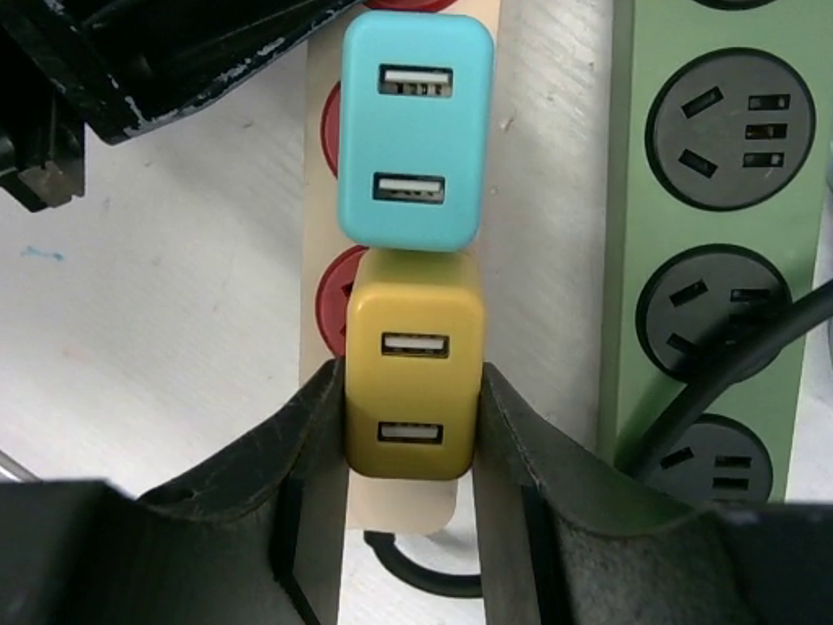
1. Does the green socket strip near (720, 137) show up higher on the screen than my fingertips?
yep
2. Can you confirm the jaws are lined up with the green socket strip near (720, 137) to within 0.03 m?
nope
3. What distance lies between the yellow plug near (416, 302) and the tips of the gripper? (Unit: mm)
35
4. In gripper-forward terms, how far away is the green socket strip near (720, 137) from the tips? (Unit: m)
0.041
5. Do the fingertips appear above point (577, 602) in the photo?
yep
